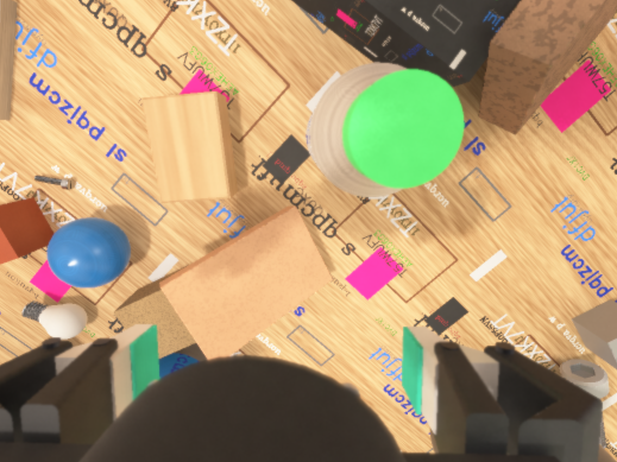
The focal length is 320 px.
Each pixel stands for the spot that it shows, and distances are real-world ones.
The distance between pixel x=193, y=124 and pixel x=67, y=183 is 3.8 in.
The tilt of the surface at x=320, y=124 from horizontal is 64 degrees.
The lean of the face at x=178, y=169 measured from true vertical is 90 degrees.
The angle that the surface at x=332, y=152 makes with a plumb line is 26 degrees.
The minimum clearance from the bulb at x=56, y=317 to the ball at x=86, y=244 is 1.2 in.
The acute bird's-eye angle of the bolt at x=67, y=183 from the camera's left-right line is 12 degrees.
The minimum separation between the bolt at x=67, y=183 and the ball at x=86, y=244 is 0.9 in.
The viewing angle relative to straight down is 17 degrees.
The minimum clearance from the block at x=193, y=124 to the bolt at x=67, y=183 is 2.5 in.
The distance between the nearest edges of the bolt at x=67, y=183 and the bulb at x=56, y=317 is 3.1 in.
